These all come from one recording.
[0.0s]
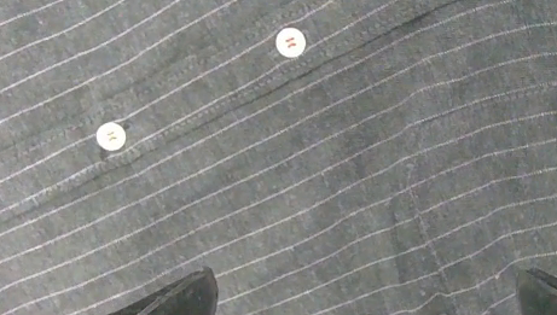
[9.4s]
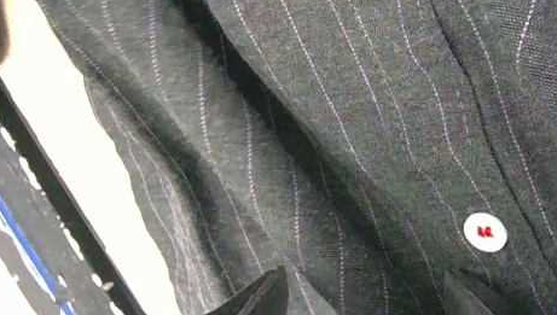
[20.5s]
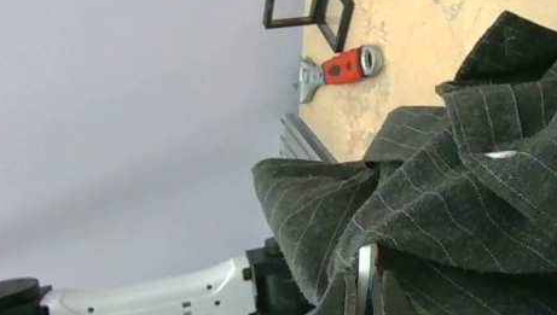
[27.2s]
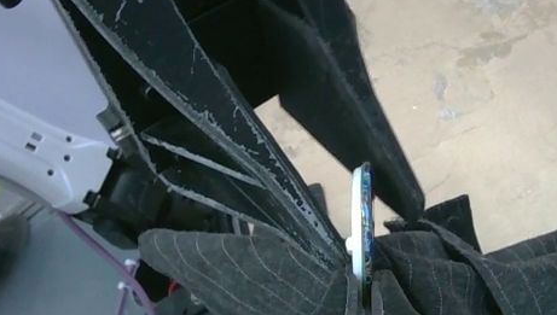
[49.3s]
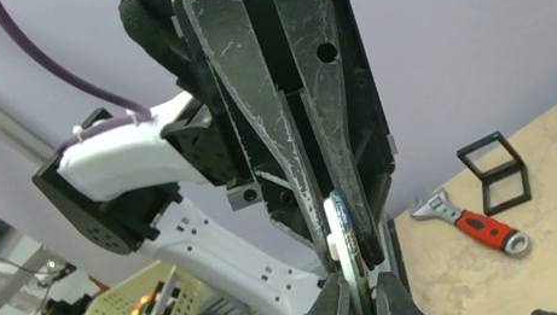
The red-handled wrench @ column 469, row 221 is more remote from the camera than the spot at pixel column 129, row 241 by 15.1 centimeters.
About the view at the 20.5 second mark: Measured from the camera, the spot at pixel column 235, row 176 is 87.1 centimeters away.
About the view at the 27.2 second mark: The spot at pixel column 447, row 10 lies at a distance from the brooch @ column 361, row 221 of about 49.2 centimeters.
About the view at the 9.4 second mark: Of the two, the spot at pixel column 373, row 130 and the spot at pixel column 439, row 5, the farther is the spot at pixel column 373, row 130.
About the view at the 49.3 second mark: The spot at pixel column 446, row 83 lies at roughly 77.3 centimeters from the camera.
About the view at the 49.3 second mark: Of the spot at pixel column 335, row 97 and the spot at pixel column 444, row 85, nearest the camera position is the spot at pixel column 335, row 97.
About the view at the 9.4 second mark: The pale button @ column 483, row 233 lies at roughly 13.4 centimeters from the camera.
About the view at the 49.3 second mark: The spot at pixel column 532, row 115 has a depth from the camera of 78.6 centimeters.
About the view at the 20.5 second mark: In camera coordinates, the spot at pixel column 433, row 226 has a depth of 16.3 centimeters.
